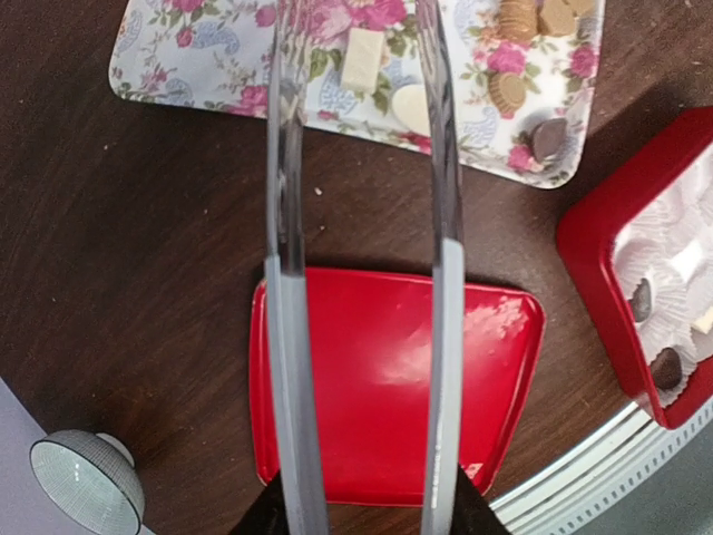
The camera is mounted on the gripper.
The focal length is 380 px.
claw tip to the red lid near x=370, y=318 distance: 143 mm
the floral tray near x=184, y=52 left-right relation to gripper: Left
pre-approach TCP alignment for the red box near x=587, y=231: 123 mm to the right, then 34 mm up
vertical fingertip jog to the floral tray in wrist frame: 138 mm up
fingertips to the red box near x=587, y=231 along approach axis: 119 mm
range to the floral tray: 185 mm
forward reach from the jaw tips to the dark chocolate near x=640, y=301: 124 mm
